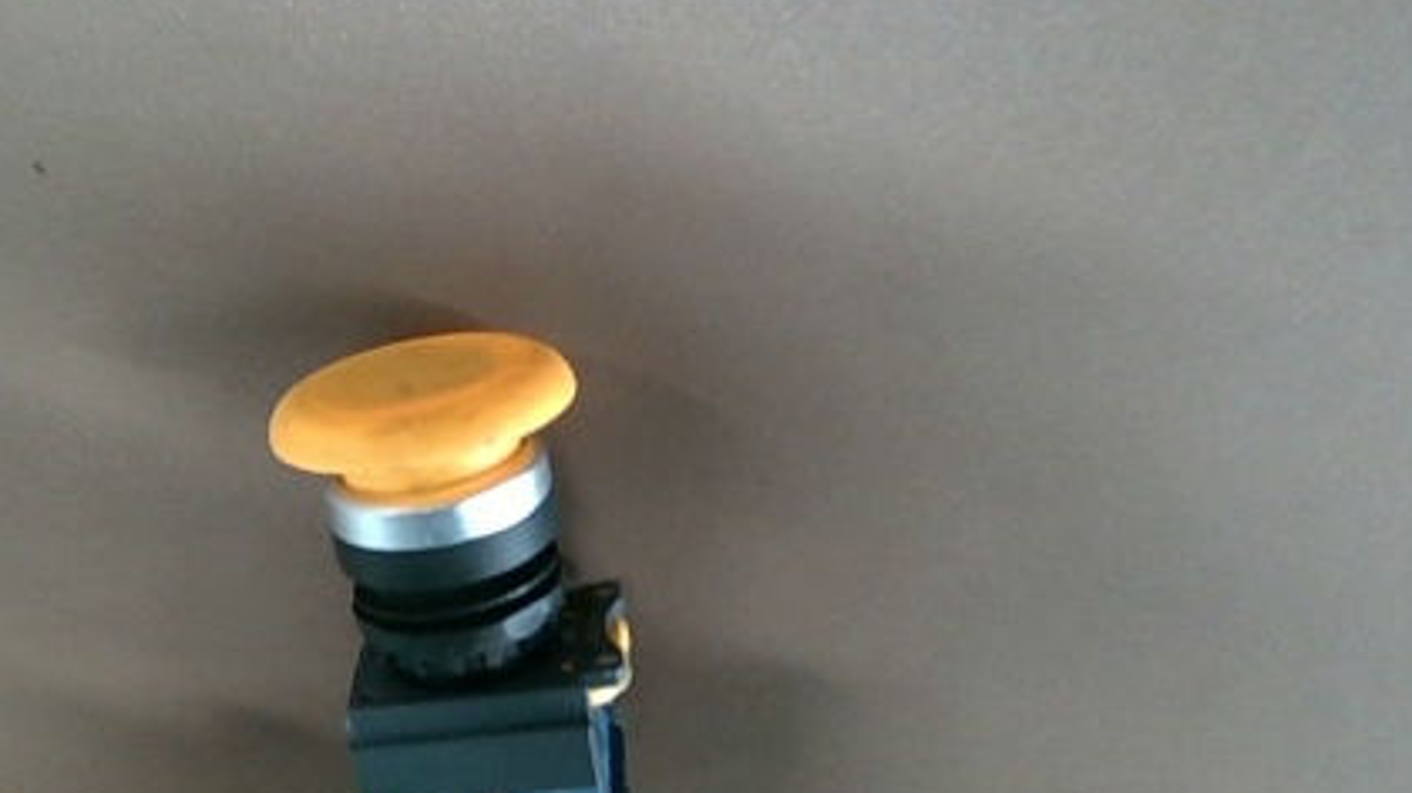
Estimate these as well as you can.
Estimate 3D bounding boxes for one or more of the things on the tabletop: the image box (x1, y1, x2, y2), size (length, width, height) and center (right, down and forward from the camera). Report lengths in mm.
- orange push button switch: [269, 333, 575, 504], [36, 15, 32], [-34, 2, 163] mm

